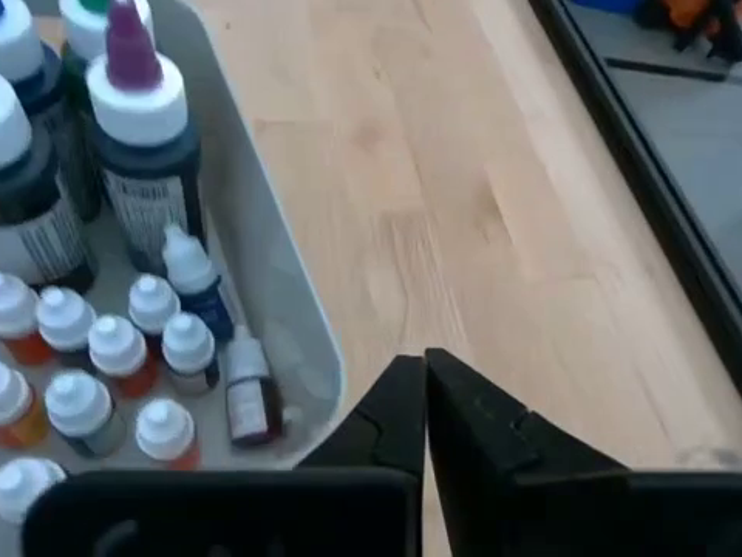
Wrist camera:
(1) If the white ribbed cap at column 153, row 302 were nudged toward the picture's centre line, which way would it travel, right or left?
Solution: Right.
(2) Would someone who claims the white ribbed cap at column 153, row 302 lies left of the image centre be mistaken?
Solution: No.
